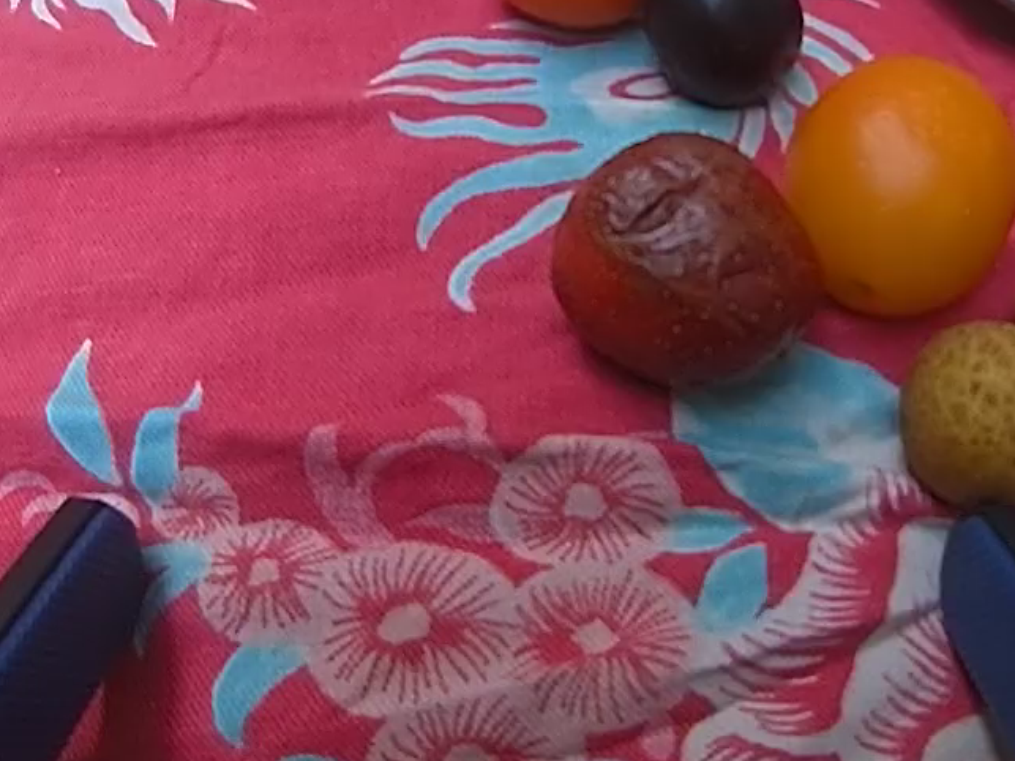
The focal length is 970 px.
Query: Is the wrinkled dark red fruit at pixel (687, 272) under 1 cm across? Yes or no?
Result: no
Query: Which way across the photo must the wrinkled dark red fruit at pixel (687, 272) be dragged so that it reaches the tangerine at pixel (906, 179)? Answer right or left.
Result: right
